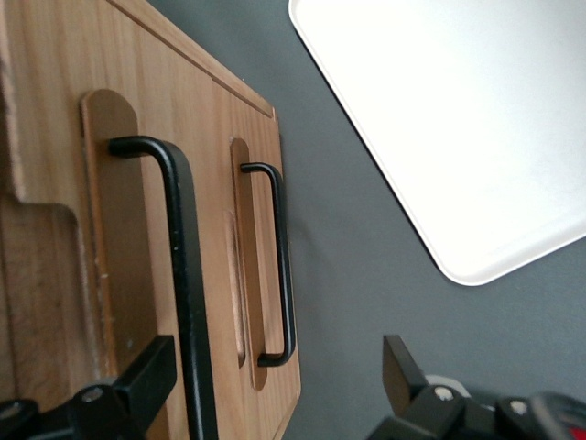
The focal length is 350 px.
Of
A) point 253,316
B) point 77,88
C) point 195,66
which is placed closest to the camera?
point 77,88

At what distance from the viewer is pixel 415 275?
385 mm

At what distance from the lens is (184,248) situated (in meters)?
0.156

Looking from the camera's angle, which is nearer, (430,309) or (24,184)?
(24,184)

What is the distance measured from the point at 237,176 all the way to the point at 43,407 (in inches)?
7.83

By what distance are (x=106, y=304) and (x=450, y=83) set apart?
0.366 m

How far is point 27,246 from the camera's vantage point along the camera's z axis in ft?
0.406

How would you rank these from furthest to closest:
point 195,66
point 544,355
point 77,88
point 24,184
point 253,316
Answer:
point 544,355
point 253,316
point 195,66
point 77,88
point 24,184

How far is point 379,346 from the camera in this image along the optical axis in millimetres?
400

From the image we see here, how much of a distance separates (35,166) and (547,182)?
0.406 m

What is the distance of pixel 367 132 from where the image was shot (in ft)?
1.265

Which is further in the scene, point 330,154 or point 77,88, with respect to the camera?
point 330,154

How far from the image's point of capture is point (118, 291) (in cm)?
15.4

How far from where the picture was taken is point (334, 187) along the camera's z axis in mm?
401

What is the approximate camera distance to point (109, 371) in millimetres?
145

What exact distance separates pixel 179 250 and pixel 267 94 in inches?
11.92

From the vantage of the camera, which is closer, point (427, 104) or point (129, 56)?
point (129, 56)

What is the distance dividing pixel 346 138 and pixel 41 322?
330 millimetres

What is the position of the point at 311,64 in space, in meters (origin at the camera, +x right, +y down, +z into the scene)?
(0.016, -0.176, 0.396)

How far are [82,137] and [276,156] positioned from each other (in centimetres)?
26.0

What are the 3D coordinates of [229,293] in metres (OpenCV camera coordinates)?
(-0.050, 0.054, 0.259)

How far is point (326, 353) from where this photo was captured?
1.366 feet

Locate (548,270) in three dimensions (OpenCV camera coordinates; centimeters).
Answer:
(25.3, 5.0, 35.0)
